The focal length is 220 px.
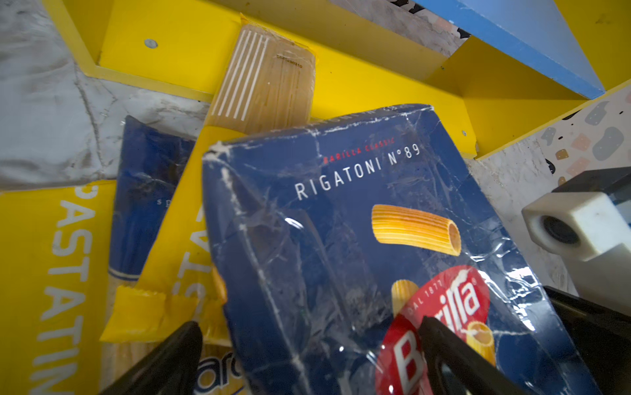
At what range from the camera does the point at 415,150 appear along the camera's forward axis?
12.9 cm

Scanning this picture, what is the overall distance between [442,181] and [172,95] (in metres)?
0.230

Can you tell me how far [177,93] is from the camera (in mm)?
200

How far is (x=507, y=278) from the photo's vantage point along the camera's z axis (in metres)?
0.122

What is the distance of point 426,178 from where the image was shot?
125 mm

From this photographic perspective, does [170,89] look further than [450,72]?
No

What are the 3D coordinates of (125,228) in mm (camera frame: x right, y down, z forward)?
(-111, 11, 132)

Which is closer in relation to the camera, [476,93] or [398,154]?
[398,154]

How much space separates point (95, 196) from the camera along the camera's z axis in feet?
0.450

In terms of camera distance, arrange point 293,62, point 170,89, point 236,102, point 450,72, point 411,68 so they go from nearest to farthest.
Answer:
point 236,102
point 170,89
point 293,62
point 411,68
point 450,72

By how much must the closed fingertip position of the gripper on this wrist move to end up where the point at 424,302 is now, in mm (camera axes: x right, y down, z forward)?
(50, -13, 2)

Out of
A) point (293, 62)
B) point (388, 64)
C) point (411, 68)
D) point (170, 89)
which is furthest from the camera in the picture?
point (411, 68)

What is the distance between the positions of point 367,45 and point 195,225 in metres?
0.338

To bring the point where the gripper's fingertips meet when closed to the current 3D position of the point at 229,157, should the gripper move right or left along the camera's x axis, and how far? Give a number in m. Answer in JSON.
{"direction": "left", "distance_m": 0.029}

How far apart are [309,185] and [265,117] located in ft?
0.371

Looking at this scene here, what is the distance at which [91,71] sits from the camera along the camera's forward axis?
175 millimetres

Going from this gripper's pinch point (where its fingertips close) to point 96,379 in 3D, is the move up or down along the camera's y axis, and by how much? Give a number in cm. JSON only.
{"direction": "down", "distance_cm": 3.2}

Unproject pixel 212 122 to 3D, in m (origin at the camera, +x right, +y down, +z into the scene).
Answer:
(-0.071, -0.057, 0.159)

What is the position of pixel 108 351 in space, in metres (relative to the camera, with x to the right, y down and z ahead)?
(-0.108, 0.071, 0.118)

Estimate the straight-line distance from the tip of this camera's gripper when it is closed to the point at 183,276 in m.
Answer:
0.072

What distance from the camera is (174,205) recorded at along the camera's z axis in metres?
0.131

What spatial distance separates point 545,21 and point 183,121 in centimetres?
37.2

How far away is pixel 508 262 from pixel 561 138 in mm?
642

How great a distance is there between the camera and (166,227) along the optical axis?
0.411 ft

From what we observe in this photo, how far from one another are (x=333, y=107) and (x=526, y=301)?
0.231m

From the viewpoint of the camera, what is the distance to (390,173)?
0.113 meters

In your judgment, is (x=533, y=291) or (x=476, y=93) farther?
(x=476, y=93)
